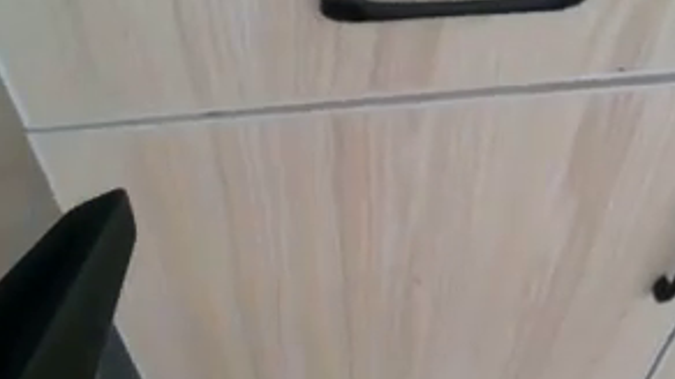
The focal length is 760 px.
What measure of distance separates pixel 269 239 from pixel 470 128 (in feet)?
0.45

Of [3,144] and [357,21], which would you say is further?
[3,144]

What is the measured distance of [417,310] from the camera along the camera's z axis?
0.54 meters

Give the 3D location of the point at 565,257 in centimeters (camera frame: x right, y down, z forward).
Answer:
(15.8, 4.8, 51.7)

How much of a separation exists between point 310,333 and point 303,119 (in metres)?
0.22

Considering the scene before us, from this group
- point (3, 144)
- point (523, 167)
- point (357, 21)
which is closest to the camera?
point (357, 21)

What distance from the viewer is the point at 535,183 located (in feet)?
1.47

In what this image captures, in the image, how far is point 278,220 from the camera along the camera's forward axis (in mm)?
438

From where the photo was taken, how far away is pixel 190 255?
45.2 centimetres

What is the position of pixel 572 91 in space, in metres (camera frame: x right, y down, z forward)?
(0.122, -0.050, 0.391)

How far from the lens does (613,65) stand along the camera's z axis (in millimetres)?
382

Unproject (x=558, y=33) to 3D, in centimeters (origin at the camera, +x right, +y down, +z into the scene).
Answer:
(10.5, -7.4, 36.0)

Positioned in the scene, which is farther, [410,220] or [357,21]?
[410,220]

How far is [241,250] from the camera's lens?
17.92 inches

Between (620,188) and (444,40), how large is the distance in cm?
18.5

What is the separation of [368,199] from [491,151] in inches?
2.91

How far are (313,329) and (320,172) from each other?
172 millimetres

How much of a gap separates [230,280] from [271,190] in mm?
91

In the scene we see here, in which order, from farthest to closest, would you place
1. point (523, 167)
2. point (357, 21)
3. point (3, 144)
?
point (3, 144) → point (523, 167) → point (357, 21)

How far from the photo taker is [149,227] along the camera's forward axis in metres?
0.42

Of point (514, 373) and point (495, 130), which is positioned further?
point (514, 373)

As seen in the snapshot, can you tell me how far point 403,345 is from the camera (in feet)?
1.92

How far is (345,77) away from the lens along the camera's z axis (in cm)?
36.0
